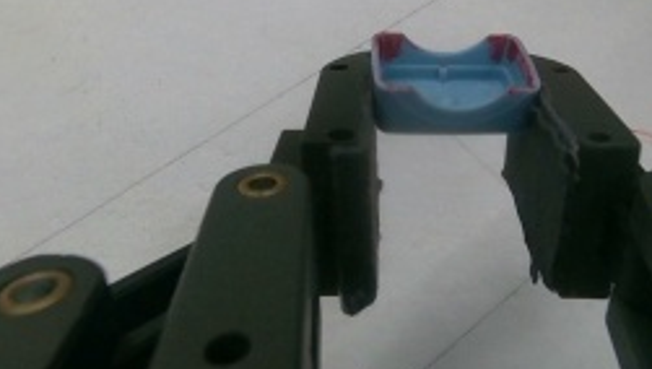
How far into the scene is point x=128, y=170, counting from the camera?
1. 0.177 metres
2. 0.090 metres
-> 1
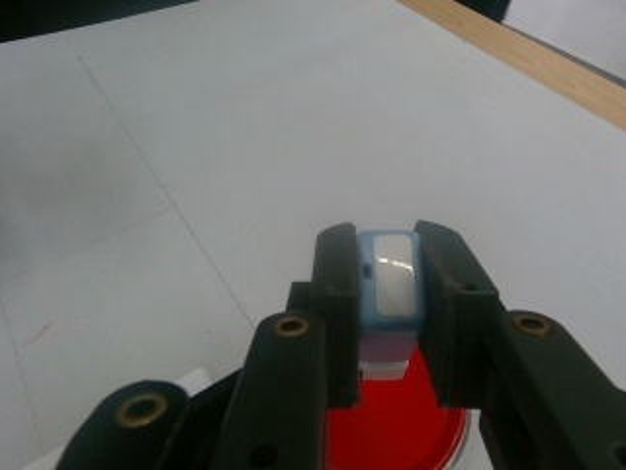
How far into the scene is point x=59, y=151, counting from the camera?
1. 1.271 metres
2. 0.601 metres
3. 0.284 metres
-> 3
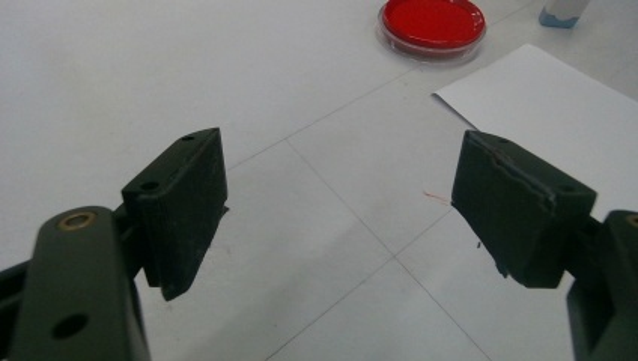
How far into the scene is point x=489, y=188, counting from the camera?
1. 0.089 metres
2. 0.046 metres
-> 1
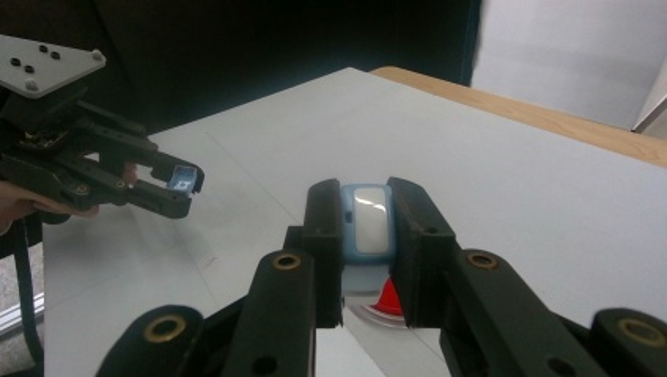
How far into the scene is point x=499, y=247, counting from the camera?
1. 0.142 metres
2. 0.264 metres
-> 2
